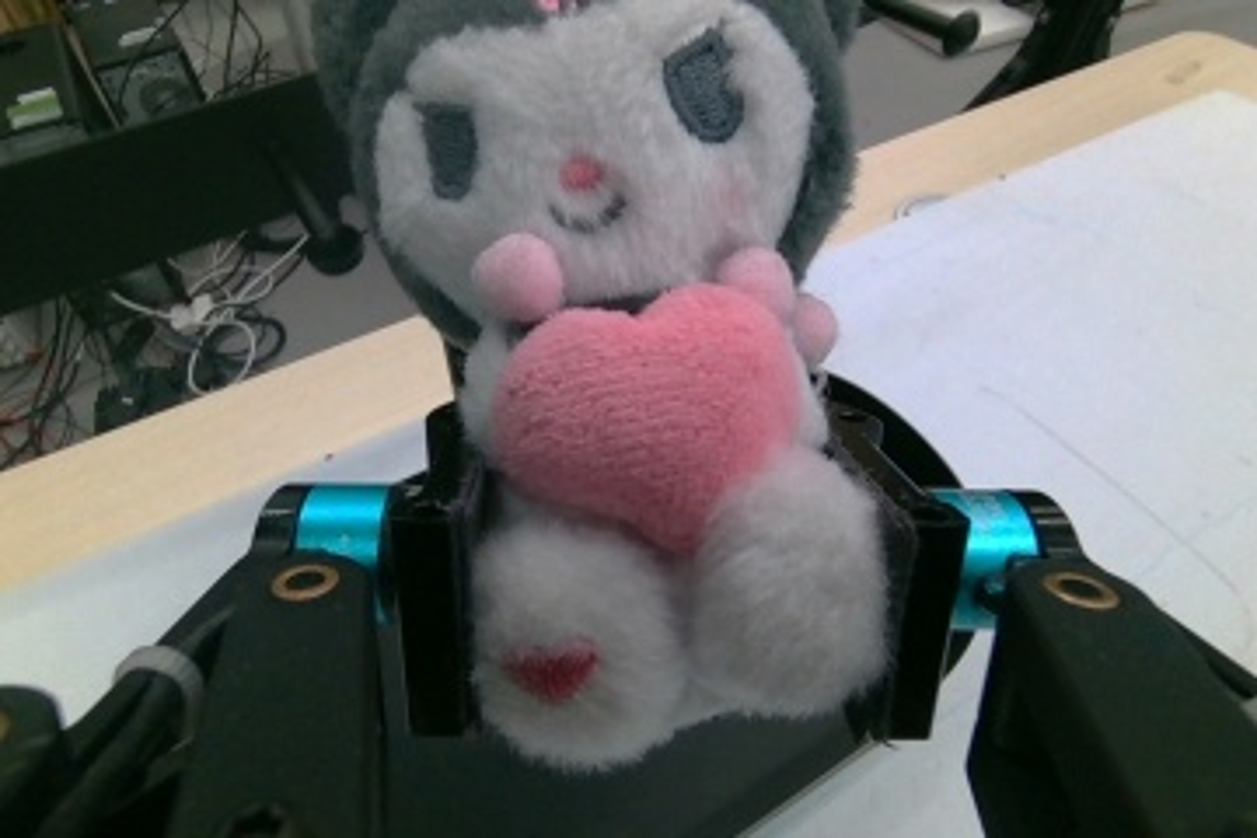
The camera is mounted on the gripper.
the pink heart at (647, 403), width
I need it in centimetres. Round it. Around 3 cm
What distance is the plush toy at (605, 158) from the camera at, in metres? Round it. Around 0.08 m
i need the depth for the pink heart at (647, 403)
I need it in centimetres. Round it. Around 7 cm
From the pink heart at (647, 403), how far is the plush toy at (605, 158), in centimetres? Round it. Around 3 cm
